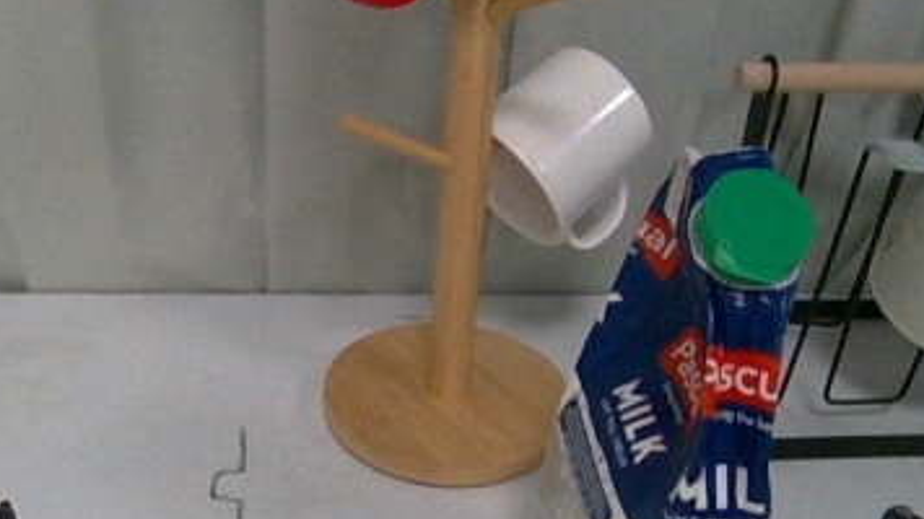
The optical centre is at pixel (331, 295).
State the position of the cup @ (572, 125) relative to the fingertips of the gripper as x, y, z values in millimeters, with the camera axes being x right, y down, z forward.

(95, -95, 345)

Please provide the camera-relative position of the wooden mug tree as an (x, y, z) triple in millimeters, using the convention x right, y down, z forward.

(56, 52, 509)

